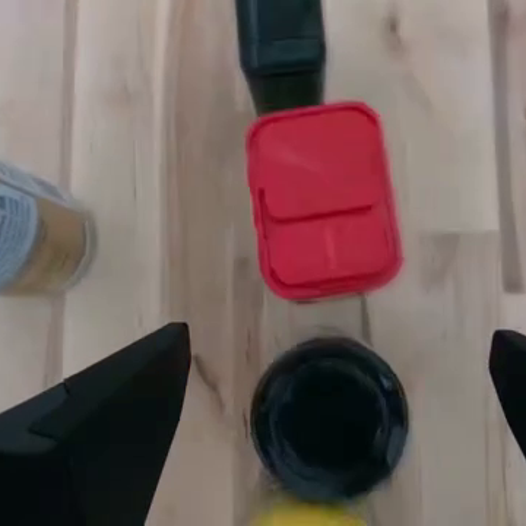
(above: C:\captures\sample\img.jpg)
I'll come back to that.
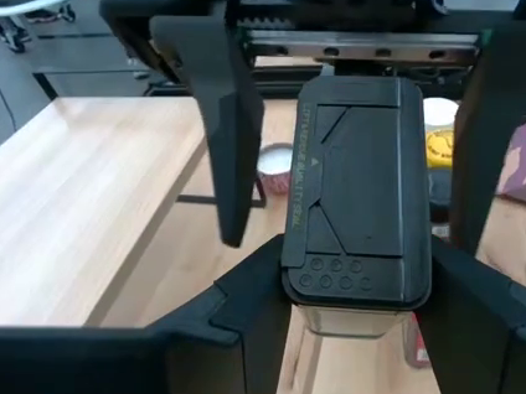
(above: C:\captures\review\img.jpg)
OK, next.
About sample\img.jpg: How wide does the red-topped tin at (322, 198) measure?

Width-wise, the red-topped tin at (322, 198) comes in at 48 mm.

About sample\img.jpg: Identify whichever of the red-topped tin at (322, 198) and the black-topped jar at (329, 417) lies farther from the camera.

Of the red-topped tin at (322, 198) and the black-topped jar at (329, 417), the more remote from the camera is the red-topped tin.

